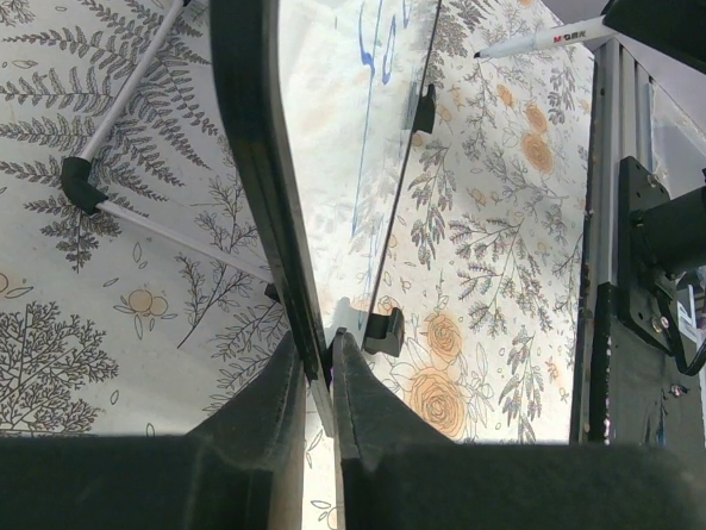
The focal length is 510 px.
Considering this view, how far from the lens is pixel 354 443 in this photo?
70 mm

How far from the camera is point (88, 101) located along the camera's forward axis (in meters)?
0.23

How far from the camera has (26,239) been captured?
0.641 feet

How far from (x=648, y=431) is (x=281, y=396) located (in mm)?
381

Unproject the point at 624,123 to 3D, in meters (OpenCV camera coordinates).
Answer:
(0.296, -0.155, 0.573)

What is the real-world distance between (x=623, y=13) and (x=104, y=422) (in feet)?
0.99

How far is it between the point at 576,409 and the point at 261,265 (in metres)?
0.24

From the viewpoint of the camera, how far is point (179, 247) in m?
0.23

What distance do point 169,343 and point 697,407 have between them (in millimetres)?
428

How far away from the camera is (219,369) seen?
0.724ft

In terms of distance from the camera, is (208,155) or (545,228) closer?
(208,155)

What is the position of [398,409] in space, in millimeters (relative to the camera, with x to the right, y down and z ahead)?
(8, 25, 88)

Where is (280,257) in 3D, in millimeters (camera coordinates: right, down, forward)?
(-12, -1, 84)

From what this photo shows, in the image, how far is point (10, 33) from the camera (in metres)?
0.22

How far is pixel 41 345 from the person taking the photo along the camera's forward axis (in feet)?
0.61

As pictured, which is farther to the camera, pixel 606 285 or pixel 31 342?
pixel 606 285

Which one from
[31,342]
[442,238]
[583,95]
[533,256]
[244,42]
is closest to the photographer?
[244,42]

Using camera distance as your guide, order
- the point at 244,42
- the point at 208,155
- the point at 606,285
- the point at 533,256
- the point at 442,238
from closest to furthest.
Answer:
the point at 244,42, the point at 208,155, the point at 442,238, the point at 533,256, the point at 606,285

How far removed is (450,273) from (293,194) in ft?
0.85

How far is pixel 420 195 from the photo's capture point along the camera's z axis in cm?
34.1

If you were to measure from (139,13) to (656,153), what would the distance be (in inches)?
22.12

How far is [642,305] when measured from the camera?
0.43m
